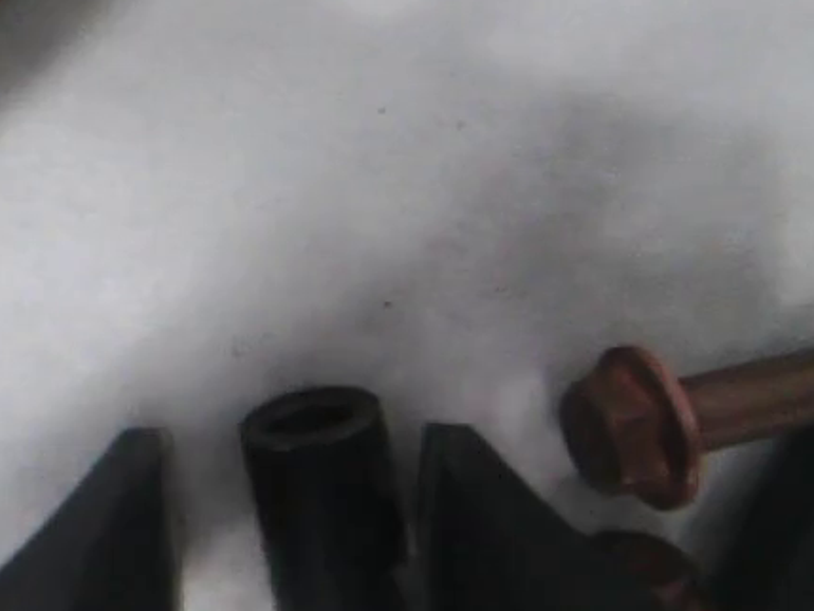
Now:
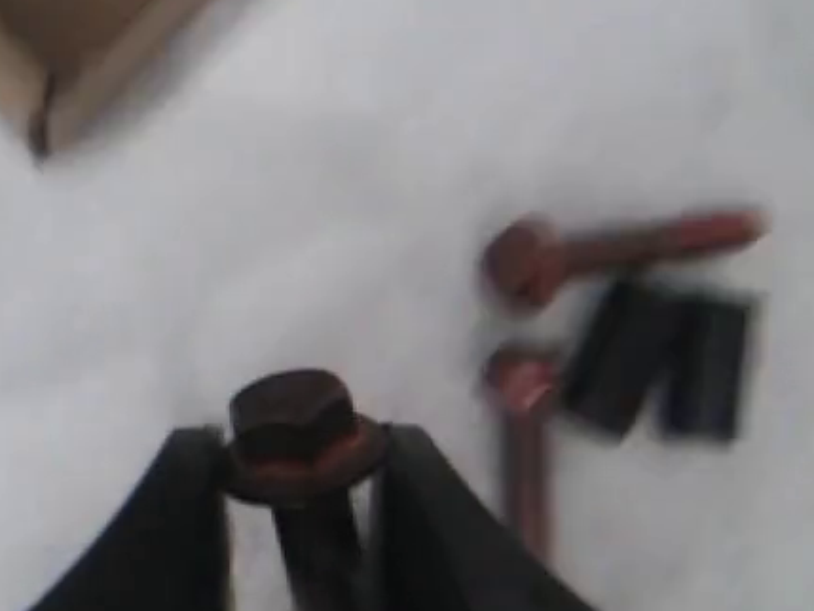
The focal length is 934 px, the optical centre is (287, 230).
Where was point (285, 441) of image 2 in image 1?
moved
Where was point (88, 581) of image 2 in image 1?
on the gripper
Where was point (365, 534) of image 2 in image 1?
on the gripper
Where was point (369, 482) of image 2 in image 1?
on the gripper
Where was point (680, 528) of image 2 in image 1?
out of view
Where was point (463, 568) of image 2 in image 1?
on the gripper
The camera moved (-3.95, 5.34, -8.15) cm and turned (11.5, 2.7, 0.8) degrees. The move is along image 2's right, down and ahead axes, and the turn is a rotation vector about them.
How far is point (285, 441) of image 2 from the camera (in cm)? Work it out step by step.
In image 1: it moved, so can't triangulate
Depth by eye ≈ 10.4 cm
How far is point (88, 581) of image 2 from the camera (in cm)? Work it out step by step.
In image 1: it moves with the camera, so can't triangulate
Depth by eye ≈ 8.0 cm
